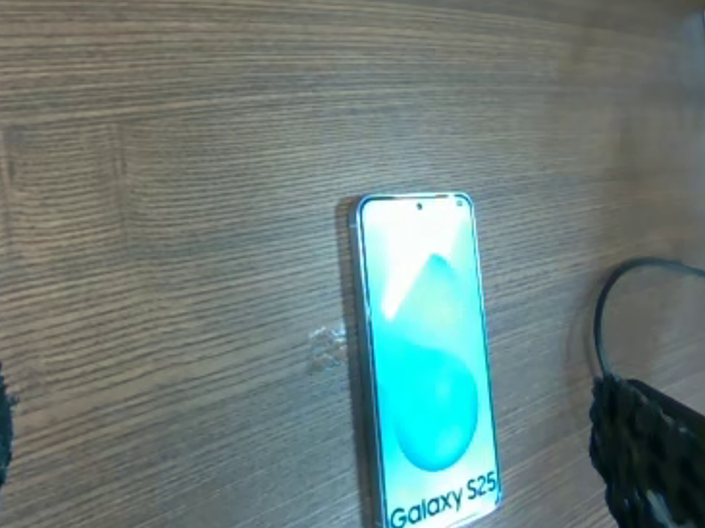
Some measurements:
What's the remaining forward stroke to the phone at (417,243)? Give it in cm. Tell me briefly.
16.7 cm.

Left or right: which way must the jaws travel to line up with the phone at (417,243)? Tell me briefly.
right

